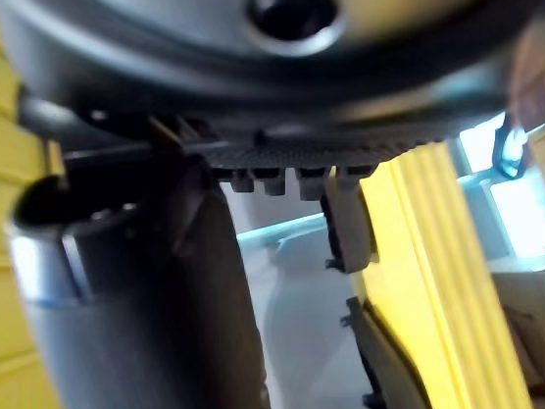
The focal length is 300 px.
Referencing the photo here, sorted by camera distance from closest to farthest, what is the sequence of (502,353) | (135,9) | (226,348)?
(135,9) < (226,348) < (502,353)

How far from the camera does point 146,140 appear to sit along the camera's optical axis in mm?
57

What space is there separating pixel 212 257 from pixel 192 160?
22mm

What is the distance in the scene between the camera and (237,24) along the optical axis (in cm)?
4.6

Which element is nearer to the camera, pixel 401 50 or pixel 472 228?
pixel 401 50

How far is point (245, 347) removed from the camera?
77 millimetres

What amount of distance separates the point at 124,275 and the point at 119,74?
33 mm

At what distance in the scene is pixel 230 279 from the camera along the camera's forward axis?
0.075 metres

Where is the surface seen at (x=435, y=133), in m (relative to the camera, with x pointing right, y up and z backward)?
(0.034, 0.014, -0.062)

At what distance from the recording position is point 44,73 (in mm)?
50

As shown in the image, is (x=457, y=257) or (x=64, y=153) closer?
(x=64, y=153)

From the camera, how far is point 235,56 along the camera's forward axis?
0.162 feet

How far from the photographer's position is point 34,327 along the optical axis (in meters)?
0.054

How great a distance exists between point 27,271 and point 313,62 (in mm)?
59

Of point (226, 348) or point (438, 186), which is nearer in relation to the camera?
point (226, 348)

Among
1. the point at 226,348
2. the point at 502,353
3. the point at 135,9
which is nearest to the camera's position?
the point at 135,9

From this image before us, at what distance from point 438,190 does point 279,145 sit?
178 mm

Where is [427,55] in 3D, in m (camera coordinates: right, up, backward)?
(0.026, 0.025, -0.052)

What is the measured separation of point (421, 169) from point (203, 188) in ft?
0.609

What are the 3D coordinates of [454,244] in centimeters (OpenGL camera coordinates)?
(12.2, -2.7, -20.2)

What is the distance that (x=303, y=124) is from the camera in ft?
0.194

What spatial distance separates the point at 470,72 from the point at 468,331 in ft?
0.658

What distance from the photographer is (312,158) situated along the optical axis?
0.257 feet
